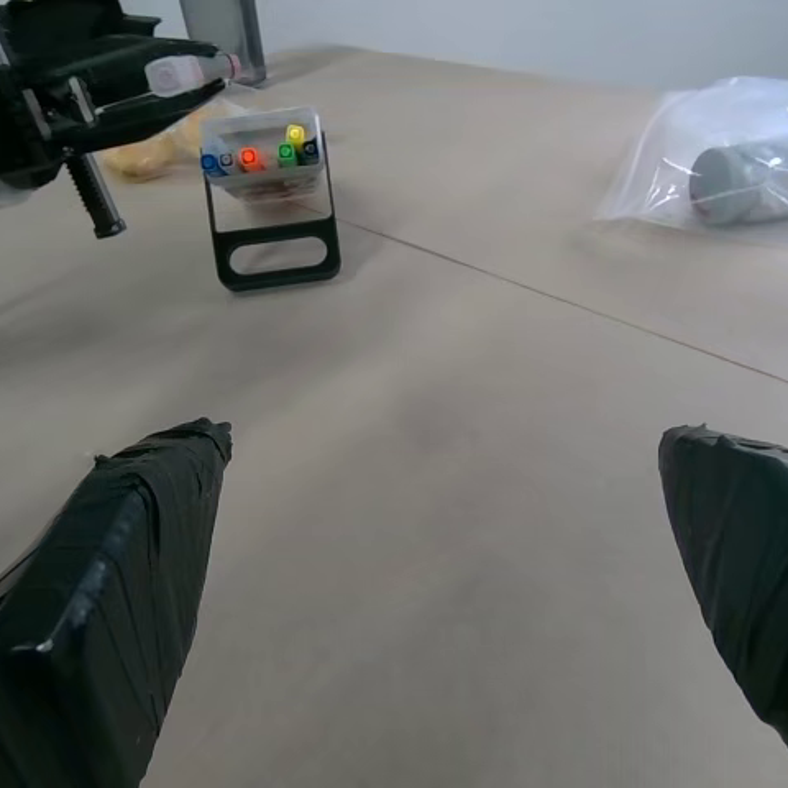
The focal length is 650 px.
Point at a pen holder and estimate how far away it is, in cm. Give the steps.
Location: (263, 160)
Endpoints: (259, 113), (280, 284)
Apparent size = √((280 − 259)² + (284 − 113)²) = 172 px
True size ≈ 10.7 cm
Depth = focal length × true size / apparent size = 650 × 10.7 / 172 = 40.4 cm
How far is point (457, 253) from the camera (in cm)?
42.4
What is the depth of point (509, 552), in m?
0.242
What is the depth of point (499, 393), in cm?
31.3
